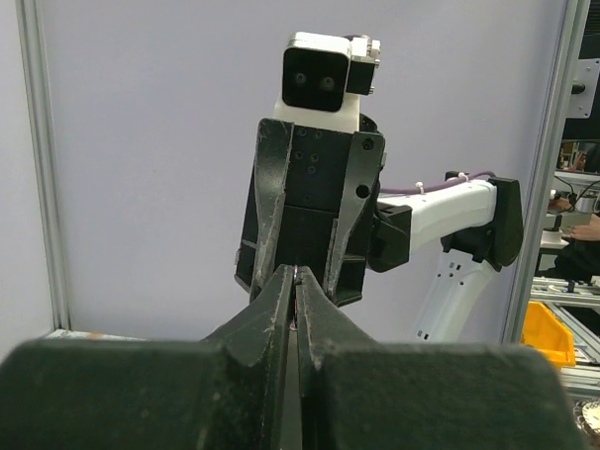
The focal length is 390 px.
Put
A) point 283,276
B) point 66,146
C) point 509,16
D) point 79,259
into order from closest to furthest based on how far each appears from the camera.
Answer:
1. point 283,276
2. point 509,16
3. point 66,146
4. point 79,259

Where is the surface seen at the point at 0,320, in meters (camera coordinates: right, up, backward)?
(-0.610, -0.196, -0.771)

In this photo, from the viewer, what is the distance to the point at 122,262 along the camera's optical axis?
88.9cm

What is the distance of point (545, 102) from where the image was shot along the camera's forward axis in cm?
69.9

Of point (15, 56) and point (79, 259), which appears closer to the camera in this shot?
point (15, 56)

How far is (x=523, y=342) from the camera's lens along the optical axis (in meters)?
0.943

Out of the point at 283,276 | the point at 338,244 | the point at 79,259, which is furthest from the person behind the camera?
the point at 79,259

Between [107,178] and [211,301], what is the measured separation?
358 mm

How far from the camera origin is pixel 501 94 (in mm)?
717

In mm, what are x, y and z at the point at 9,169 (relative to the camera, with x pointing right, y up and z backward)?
(-588, 112, -768)

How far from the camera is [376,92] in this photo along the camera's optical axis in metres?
0.741

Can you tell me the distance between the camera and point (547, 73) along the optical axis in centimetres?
69.8

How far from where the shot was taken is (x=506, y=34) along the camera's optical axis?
0.692 meters

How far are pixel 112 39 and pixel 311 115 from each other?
2.349 feet

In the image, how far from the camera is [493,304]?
0.803 metres

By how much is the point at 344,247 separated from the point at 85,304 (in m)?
0.907

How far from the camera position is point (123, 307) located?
3.001ft

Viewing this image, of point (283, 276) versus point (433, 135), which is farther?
point (433, 135)

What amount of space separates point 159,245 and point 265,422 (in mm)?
866

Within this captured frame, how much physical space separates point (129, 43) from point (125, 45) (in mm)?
11

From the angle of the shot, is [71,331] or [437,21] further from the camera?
[71,331]

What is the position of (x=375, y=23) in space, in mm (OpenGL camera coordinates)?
(141, 375, -712)

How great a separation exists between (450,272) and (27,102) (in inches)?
34.90
